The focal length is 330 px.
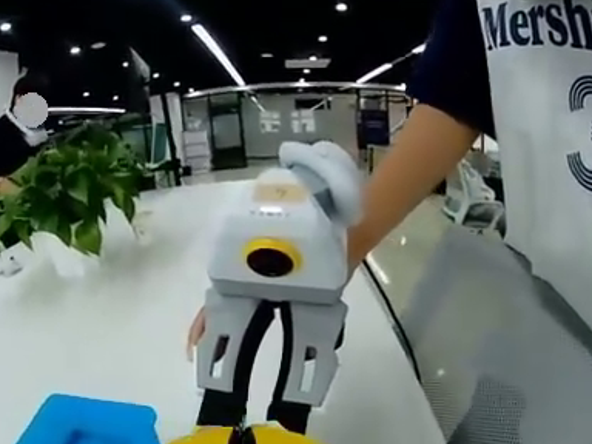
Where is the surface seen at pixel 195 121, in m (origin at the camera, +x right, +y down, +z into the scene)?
(-1.722, -1.868, 5.462)

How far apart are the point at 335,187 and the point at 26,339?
528mm

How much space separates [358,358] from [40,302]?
595 mm

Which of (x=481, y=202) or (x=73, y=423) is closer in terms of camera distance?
(x=73, y=423)

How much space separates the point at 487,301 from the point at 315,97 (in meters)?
5.869

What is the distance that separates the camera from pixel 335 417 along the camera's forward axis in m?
0.274

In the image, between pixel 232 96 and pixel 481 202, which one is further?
pixel 232 96

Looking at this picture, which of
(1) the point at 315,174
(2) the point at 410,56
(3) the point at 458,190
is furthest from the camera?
(2) the point at 410,56

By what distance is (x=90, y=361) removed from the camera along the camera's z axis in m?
0.335

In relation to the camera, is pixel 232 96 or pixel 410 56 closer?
pixel 410 56

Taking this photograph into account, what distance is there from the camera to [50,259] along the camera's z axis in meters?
0.730

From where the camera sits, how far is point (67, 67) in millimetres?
3125

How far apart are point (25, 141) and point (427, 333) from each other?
4.984ft

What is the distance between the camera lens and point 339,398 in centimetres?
29.8

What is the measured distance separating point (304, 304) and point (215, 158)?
227.64 inches

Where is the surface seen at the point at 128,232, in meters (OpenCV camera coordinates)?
(-0.524, 0.018, 0.932)

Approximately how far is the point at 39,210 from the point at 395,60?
5.821m

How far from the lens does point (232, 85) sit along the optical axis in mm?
5531

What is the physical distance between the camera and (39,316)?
436 mm

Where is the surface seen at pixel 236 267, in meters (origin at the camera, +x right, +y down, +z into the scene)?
(-0.030, 0.023, 0.163)

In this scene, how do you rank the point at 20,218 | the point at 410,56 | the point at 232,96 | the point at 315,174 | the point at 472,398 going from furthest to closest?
the point at 232,96
the point at 410,56
the point at 20,218
the point at 472,398
the point at 315,174

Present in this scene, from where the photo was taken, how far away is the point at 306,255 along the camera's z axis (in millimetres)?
155

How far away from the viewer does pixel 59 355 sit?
339 millimetres
